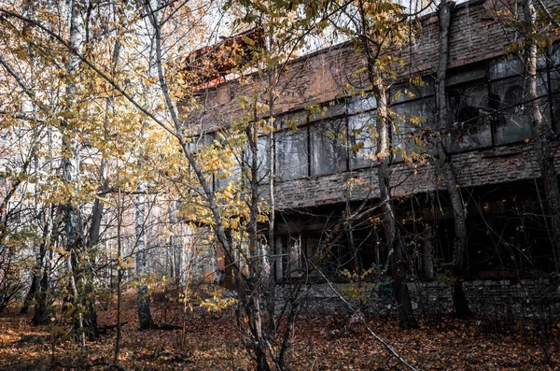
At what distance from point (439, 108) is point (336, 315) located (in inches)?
220

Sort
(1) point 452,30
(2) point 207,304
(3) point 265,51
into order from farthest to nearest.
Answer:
(1) point 452,30, (2) point 207,304, (3) point 265,51

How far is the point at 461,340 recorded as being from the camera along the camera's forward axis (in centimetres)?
858

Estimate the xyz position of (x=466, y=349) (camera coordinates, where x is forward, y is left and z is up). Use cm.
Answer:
(794, -314, -276)

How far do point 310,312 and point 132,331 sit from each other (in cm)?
490

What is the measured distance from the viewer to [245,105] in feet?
18.9

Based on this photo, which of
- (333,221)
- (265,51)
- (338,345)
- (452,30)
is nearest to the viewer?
(265,51)

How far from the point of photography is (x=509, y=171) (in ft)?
35.6

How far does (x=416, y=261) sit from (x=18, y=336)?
986cm

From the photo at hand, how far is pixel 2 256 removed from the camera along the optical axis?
1452cm

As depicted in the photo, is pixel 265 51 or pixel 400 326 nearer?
pixel 265 51

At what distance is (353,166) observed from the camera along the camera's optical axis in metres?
13.3

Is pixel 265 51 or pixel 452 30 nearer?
pixel 265 51

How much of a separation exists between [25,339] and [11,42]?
26.2 feet

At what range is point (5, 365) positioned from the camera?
301 inches

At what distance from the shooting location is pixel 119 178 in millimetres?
8094

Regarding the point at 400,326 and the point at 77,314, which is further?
the point at 400,326

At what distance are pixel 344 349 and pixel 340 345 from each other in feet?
1.30

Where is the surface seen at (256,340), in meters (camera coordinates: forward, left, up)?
(4.91, 0.25, -1.62)

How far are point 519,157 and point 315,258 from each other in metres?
7.85

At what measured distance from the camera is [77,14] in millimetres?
9594

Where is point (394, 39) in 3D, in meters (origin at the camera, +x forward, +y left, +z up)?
(9.12, -2.22, 2.82)

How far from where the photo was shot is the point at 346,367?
7133mm
